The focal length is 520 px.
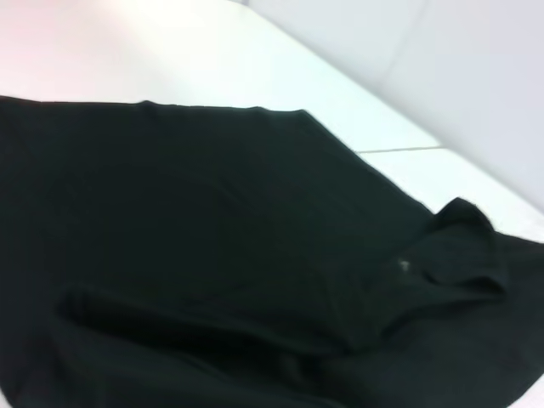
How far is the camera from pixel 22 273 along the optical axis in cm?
29.1

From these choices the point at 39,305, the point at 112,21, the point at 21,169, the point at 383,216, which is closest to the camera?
the point at 39,305

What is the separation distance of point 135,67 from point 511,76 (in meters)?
0.62

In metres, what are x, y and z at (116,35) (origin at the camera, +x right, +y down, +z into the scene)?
(-0.193, -0.221, 0.671)

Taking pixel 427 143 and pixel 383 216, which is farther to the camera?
pixel 427 143

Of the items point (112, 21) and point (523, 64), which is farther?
point (523, 64)

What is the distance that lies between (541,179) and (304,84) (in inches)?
16.49

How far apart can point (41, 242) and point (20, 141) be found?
111 millimetres

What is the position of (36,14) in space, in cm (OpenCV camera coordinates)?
(-27.1, -22.8, 61.5)

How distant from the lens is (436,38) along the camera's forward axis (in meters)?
0.94

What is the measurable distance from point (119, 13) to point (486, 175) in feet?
2.13

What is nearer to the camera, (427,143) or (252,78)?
(252,78)

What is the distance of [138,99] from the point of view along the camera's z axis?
21.25 inches

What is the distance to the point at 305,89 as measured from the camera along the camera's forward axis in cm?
85.0

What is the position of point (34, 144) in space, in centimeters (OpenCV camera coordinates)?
(-17.4, -4.7, 39.2)

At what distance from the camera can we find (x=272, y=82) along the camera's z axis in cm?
79.6

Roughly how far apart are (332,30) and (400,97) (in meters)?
0.21

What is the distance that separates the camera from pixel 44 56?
1.740ft

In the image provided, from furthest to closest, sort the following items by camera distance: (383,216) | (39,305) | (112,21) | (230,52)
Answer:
(230,52), (112,21), (383,216), (39,305)

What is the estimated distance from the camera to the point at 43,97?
0.46m

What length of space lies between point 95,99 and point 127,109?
1.36 inches

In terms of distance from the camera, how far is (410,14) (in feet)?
3.15

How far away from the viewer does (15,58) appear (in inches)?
19.65
